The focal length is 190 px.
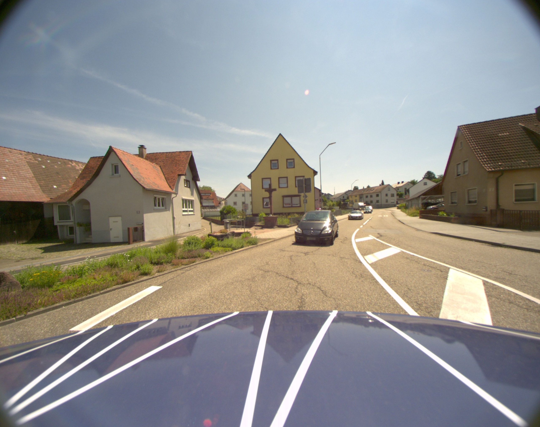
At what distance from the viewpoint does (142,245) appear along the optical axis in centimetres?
1366

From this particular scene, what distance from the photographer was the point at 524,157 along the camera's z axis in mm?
14341

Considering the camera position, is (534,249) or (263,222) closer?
(534,249)

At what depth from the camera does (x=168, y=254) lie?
6268mm

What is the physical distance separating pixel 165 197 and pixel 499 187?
27.2 metres

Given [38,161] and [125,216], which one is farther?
[38,161]

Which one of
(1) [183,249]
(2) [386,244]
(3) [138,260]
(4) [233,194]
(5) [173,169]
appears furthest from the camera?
(4) [233,194]

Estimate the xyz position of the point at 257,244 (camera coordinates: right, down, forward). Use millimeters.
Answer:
(-552, 1397, 8648)

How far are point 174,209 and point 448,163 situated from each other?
29.3 metres

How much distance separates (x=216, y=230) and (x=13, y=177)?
1866 centimetres

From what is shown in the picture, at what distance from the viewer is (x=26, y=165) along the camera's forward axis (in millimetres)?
19180

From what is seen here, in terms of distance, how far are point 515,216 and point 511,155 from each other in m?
5.90

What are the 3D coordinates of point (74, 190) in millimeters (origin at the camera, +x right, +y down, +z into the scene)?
(-19774, -2360, 19467)

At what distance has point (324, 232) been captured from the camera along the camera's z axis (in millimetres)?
9112

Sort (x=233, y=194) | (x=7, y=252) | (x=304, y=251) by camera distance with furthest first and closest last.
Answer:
(x=233, y=194) > (x=7, y=252) > (x=304, y=251)

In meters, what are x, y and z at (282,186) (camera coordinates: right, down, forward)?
(2.09, -4.52, 32.48)

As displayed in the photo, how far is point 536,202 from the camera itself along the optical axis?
45.4ft

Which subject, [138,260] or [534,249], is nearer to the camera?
[138,260]

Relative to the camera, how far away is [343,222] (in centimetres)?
2258

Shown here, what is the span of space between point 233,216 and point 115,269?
29.1m

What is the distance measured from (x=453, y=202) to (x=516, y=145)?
6953 millimetres

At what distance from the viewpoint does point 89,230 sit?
16.0 meters

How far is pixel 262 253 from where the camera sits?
7.85 meters
